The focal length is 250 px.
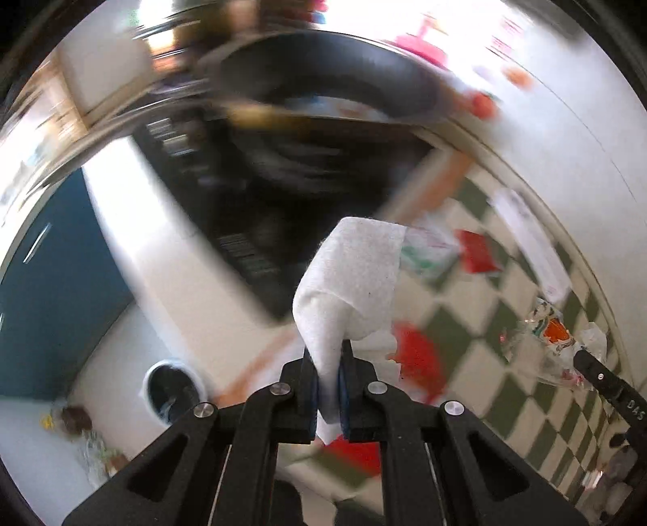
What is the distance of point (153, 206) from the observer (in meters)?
0.361

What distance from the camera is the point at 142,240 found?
0.336 meters

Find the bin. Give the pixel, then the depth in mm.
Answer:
(172,391), 727 mm

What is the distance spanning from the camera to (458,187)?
0.384 metres

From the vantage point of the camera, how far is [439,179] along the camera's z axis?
1.280 feet

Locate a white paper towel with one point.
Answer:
(352,283)

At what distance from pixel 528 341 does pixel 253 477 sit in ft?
1.449

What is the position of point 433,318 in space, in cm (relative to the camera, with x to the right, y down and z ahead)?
(14.4, 6.3, 30.2)

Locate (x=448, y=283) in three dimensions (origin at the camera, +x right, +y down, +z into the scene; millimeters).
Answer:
(175, 18, 321)

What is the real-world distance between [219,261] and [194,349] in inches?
5.01

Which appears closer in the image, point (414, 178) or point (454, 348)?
point (454, 348)

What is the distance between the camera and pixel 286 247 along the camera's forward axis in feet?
1.103

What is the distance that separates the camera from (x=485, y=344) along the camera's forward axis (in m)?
0.291

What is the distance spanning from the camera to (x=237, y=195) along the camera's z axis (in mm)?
369

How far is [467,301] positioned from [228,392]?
13.49 inches

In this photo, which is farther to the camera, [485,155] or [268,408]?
[485,155]

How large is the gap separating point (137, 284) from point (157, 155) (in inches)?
12.30

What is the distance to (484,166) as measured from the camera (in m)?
0.388

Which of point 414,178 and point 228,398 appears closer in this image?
point 228,398
